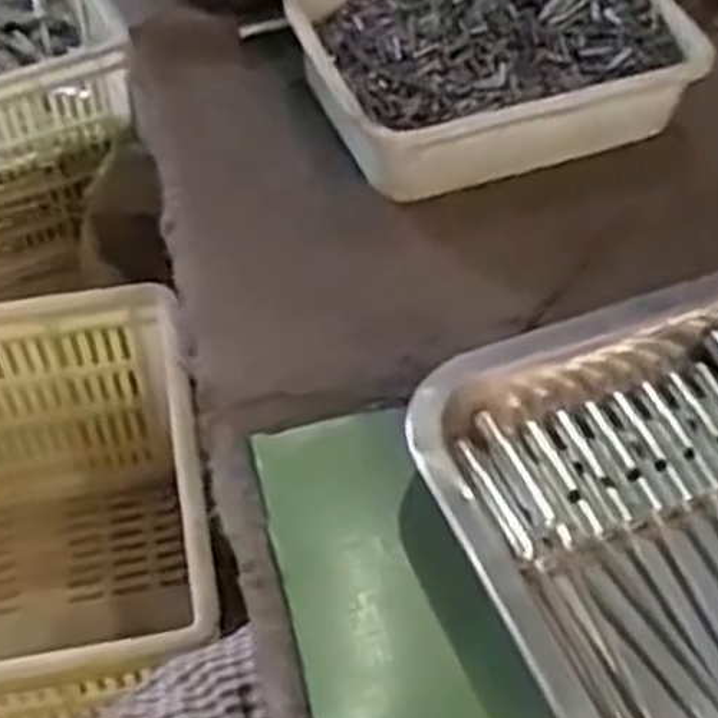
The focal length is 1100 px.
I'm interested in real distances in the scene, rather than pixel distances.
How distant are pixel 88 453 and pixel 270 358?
0.59 meters

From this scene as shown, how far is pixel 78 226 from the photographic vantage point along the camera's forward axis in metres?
1.16

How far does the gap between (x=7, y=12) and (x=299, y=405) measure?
36.37 inches

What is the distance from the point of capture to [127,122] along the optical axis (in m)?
1.11

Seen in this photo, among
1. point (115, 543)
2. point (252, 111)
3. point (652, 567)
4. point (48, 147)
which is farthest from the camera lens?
point (48, 147)

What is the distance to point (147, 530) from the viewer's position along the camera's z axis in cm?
99.4

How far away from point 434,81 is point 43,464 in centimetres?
63.6

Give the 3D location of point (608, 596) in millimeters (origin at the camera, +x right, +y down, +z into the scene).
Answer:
(84, 80, 371)

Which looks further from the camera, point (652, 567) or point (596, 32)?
point (596, 32)

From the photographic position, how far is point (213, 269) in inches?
19.41

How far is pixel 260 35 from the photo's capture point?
566mm

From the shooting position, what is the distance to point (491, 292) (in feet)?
1.55

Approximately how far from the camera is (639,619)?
0.37 metres

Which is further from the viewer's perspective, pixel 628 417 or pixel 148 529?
pixel 148 529

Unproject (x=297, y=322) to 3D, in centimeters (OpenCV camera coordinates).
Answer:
(-2.6, -1.6, 48.0)

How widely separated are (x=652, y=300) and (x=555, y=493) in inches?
3.53

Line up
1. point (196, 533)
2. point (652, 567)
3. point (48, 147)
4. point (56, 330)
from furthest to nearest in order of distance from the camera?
point (48, 147) > point (56, 330) > point (196, 533) > point (652, 567)

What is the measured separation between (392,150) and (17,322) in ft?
1.54

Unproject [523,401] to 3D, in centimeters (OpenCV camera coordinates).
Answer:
(6.2, 1.6, 41.7)

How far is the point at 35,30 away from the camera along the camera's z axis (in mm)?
1161

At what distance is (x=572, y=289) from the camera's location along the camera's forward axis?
46.8 cm

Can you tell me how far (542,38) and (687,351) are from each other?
0.18 meters

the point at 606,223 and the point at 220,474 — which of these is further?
the point at 606,223
